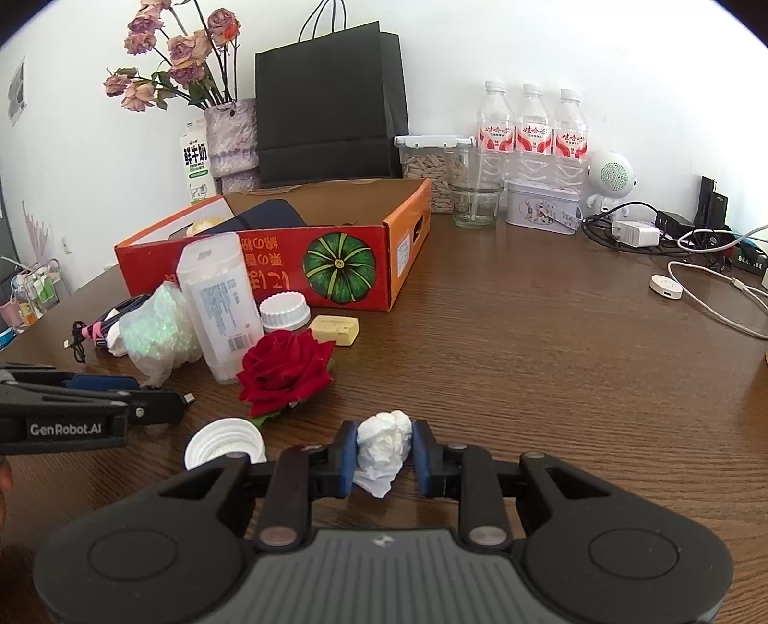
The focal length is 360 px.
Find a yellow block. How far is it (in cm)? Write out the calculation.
Location: (335, 330)
Opposite edges: (309, 328), (358, 333)
Size in pixels = √((358 − 309)² + (333 − 328)²) = 49 px
Physical size ≈ 3.5 cm
Distance from the camera = focal length × physical size ÷ size in pixels = 360 × 3.5 ÷ 49 = 25.7 cm
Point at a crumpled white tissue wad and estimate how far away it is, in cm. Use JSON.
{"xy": [384, 449], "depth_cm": 13.5}
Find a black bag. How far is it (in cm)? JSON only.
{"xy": [329, 106], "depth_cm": 47.3}
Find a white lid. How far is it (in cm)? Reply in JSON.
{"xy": [284, 312], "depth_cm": 26.0}
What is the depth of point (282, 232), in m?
0.256
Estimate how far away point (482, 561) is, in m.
0.049
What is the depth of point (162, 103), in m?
0.475
